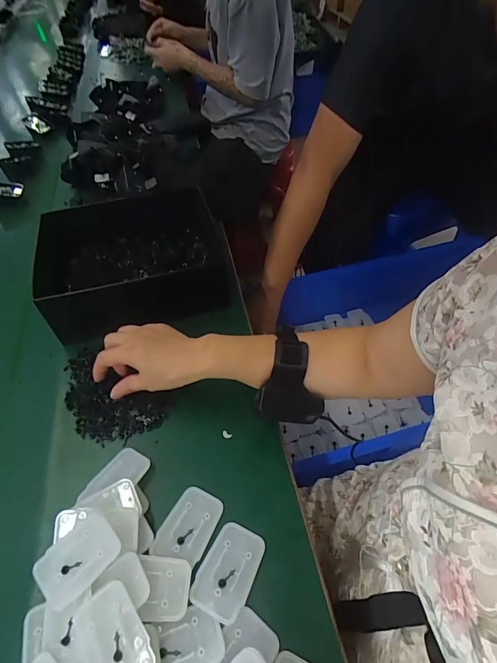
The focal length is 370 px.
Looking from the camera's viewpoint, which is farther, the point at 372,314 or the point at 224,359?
the point at 372,314

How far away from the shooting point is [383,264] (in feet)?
2.684

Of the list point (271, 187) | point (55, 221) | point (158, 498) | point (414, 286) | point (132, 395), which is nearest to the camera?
point (158, 498)

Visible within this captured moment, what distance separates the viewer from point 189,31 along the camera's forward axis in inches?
38.10

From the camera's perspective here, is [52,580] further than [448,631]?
Yes

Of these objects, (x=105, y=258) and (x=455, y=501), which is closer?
(x=455, y=501)

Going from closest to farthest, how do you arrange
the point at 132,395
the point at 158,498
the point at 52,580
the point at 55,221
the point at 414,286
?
the point at 52,580 < the point at 158,498 < the point at 132,395 < the point at 55,221 < the point at 414,286

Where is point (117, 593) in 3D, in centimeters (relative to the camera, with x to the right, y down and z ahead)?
(-10.5, 21.0, 29.9)

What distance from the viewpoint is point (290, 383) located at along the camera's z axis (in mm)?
393

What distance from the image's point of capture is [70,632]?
0.289 m

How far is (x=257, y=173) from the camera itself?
1.143 metres

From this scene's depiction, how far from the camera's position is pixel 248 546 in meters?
0.336

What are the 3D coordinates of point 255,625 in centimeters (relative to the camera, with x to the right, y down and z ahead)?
(0.5, 23.9, 30.2)

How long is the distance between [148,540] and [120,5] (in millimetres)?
1820

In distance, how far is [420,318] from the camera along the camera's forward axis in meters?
0.291

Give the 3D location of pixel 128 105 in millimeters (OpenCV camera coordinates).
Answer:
(-273, -514, 848)

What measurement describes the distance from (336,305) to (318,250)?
0.213m

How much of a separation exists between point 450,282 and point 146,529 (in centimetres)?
32.9

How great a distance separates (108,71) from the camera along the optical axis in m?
1.045

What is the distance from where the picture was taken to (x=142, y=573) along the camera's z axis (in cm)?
31.1

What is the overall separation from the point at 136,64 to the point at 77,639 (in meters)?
1.254

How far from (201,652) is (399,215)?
92.1 cm
